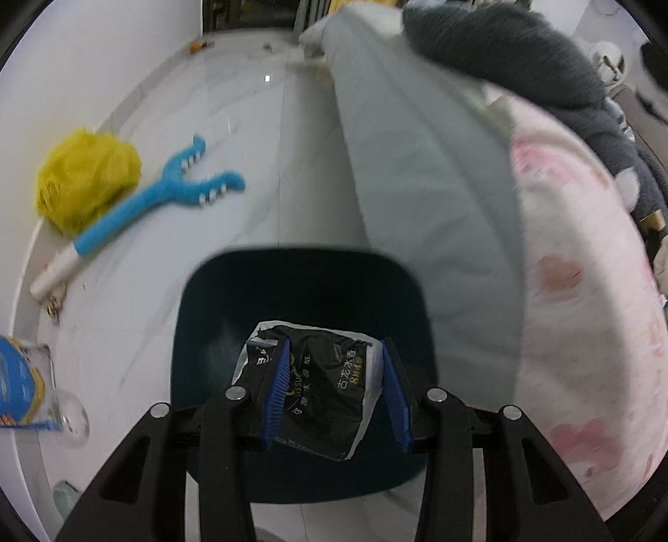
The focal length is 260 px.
the blue toy stick seen at [139, 203] depth (from camera) (centimetres) = 49.6
the black tissue wrapper seen at [319, 391] depth (from camera) (centimetres) = 10.6
the dark teal bin seen at [293, 293] depth (from camera) (centimetres) = 32.0
the spot at [211, 136] depth (from camera) (centimetres) = 70.0
